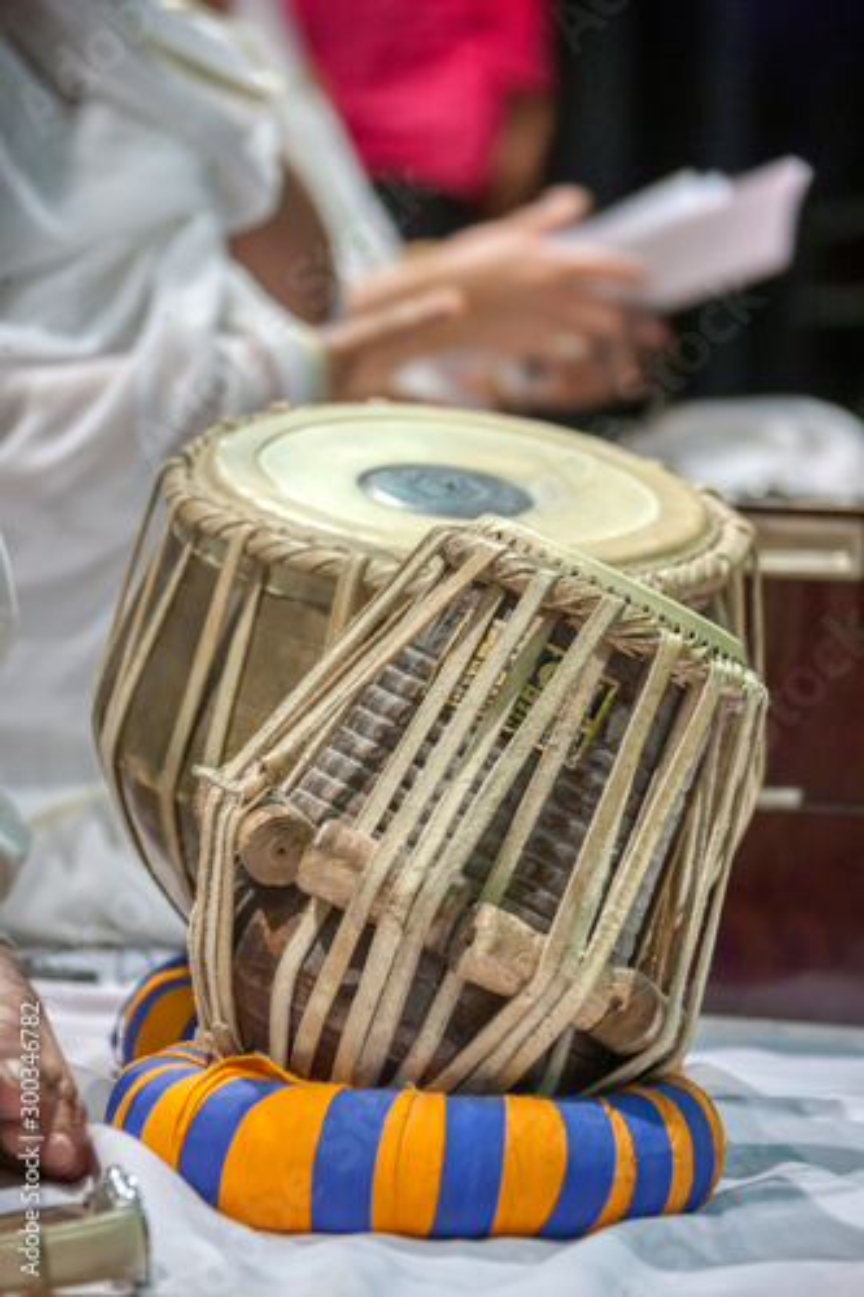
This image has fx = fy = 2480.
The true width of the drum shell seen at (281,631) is 25.4cm.
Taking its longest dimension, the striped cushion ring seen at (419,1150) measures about 21.3cm.
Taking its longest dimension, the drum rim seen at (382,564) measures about 23.0cm.
